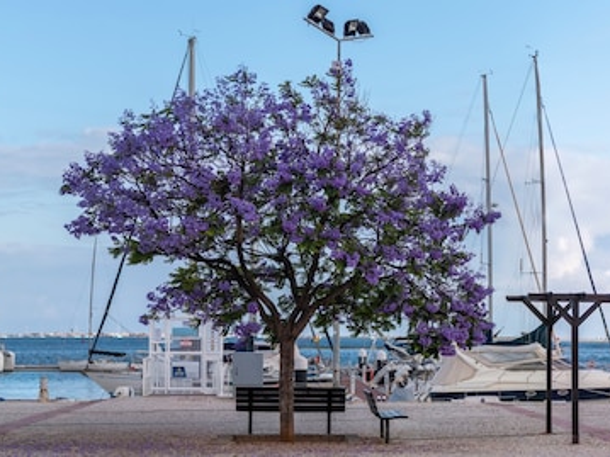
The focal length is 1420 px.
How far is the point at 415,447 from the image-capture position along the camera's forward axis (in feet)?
69.7

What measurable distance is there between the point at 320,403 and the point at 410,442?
1.59 meters

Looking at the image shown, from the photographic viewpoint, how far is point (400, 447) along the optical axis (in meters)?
21.3

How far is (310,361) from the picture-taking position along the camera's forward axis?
64.8 metres

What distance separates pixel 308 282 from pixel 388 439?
2.71 metres

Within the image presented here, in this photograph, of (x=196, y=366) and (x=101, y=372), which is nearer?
(x=196, y=366)

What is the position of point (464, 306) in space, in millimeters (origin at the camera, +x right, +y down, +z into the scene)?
(2518, 1232, 22458)

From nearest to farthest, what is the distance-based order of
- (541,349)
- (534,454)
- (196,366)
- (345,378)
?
(534,454), (196,366), (541,349), (345,378)

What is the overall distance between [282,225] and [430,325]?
3.42 meters

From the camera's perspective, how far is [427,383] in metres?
43.8

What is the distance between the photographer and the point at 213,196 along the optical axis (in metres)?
21.0

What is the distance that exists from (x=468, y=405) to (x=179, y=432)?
31.7ft

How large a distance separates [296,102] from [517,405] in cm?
1274

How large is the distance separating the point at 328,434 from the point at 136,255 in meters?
4.18

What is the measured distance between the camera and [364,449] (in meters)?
21.0

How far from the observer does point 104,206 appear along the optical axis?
71.4 ft

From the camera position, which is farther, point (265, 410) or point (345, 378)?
point (345, 378)

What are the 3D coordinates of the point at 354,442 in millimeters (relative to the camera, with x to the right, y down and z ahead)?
(763, 3317, 22053)

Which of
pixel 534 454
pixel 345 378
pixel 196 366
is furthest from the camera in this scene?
pixel 345 378

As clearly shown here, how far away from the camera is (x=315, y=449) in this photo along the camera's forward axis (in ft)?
68.5

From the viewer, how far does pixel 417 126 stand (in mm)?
22296

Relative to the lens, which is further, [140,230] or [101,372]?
[101,372]

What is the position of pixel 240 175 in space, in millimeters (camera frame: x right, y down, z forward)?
(-957, -781, 21087)
